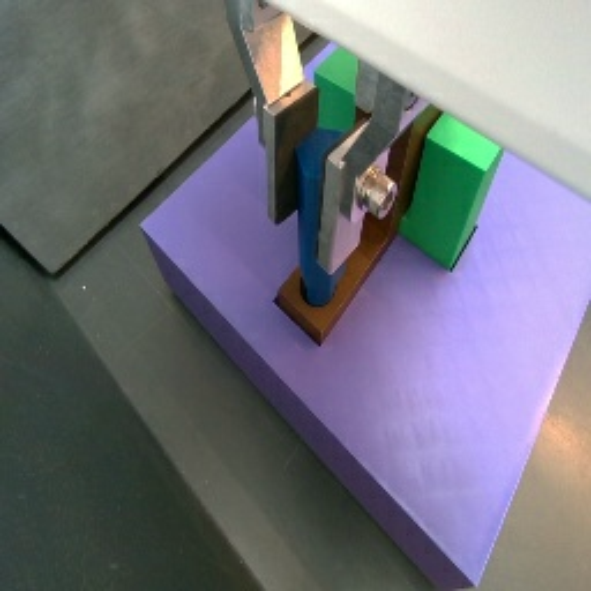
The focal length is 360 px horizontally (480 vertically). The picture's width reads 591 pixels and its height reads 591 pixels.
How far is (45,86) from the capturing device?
0.915 ft

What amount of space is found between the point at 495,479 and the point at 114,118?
0.330 meters

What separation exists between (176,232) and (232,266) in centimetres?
4.4

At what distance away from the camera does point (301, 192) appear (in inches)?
5.66

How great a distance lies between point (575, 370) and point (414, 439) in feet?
0.462

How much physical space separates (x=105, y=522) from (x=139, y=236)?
0.202 m

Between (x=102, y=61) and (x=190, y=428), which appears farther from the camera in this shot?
(x=102, y=61)

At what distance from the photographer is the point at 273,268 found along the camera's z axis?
0.212m

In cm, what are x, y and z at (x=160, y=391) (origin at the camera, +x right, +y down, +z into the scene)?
(-8.6, 4.7, 24.2)

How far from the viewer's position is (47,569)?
107 mm

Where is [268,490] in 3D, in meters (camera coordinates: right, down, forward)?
(-0.011, 0.084, 0.210)

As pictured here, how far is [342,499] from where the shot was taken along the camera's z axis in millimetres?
205

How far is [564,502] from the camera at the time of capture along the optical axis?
197mm

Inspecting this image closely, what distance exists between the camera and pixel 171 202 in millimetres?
241

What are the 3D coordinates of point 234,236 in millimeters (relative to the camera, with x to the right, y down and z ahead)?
(-34, -29, 224)

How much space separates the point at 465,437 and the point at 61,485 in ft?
0.555

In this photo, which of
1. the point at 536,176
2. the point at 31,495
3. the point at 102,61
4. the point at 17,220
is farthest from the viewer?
the point at 102,61

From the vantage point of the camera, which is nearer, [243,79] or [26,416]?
[26,416]

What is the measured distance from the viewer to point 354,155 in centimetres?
11.2

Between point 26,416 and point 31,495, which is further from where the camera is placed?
point 26,416

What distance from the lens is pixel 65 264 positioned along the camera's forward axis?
0.296 meters

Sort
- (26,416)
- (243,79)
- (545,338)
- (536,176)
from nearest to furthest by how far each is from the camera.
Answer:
(26,416) → (545,338) → (536,176) → (243,79)

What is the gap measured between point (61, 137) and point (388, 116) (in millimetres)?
286
